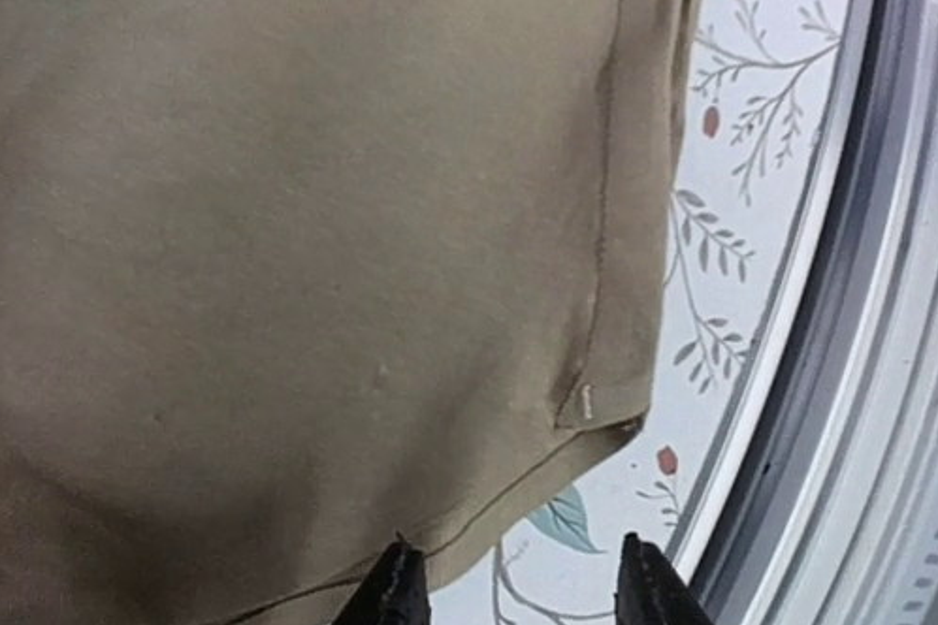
Question: In the direction the gripper is pointing, how far off is the khaki cloth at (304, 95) in inches? Tell me briefly.
Answer: 2.1 in ahead.

Question: Please state the horizontal and vertical adjustment that aligns the gripper's axis with the khaki cloth. I need it in inches. Reply in plain English.
Answer: 1.7 in to the left and 2.5 in up, then it's aligned.

